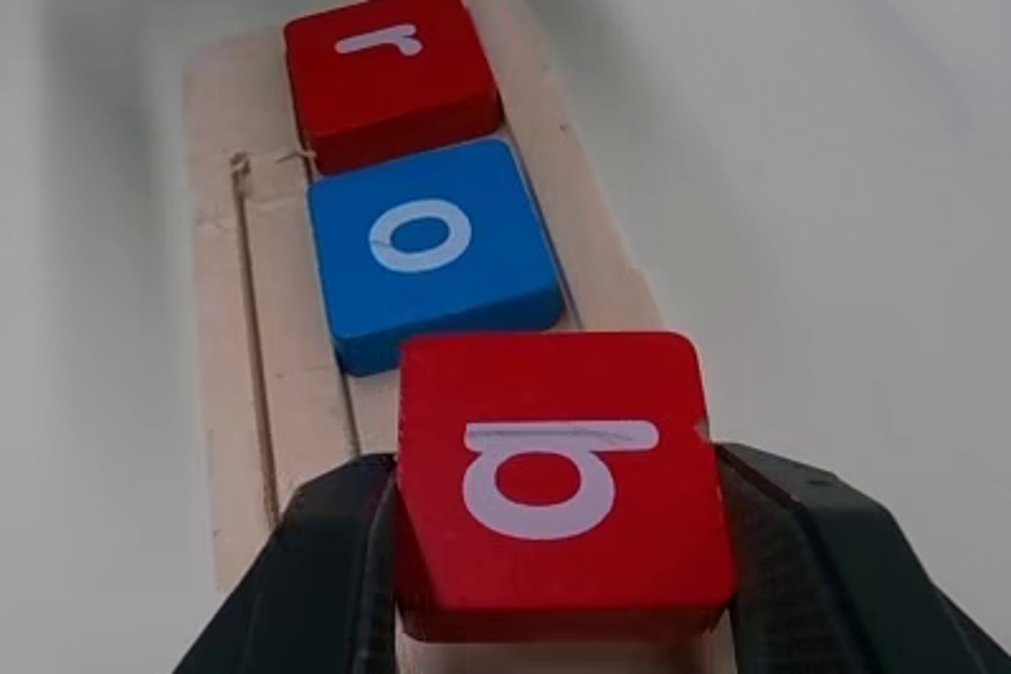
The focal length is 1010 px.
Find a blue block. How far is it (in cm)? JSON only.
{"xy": [429, 239], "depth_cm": 12.8}
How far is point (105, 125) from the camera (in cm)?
17.5
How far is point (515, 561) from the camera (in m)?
0.091
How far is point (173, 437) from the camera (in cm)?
13.4
